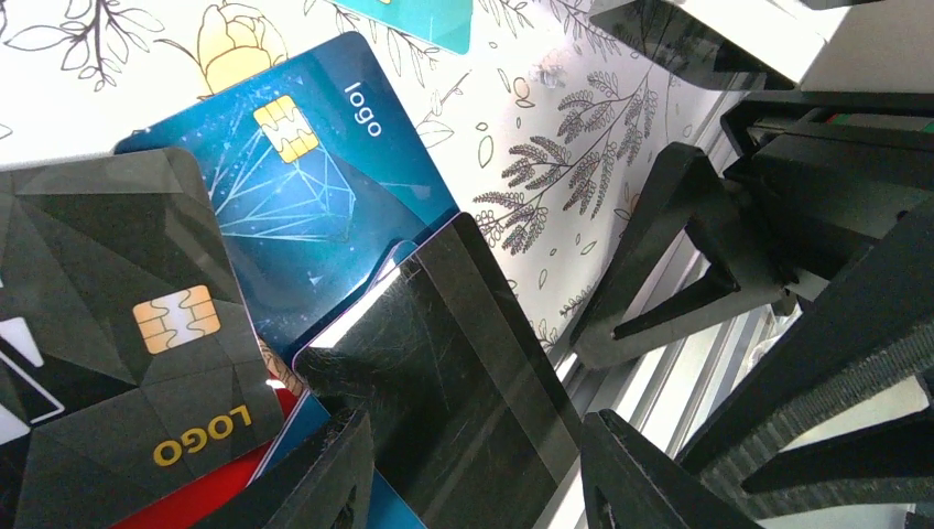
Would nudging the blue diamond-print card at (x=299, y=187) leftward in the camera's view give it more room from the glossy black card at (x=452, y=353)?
yes

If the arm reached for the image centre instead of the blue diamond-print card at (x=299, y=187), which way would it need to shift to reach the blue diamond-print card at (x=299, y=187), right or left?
left

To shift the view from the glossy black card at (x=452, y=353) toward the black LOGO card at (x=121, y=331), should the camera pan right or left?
left

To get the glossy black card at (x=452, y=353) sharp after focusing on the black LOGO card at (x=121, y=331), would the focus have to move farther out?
yes

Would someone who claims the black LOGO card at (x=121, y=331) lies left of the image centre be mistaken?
no

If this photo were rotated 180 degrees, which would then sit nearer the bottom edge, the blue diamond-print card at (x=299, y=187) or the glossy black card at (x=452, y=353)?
the blue diamond-print card

